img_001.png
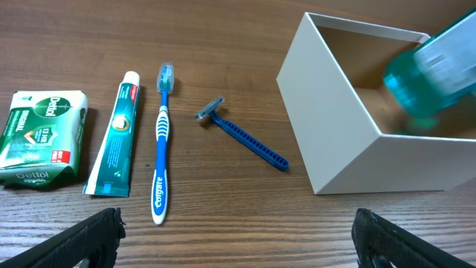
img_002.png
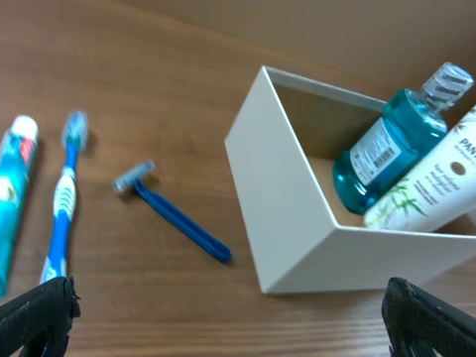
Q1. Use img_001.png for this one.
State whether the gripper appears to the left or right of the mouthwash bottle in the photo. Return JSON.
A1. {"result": "left"}

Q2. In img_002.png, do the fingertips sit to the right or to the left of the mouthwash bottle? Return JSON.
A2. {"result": "left"}

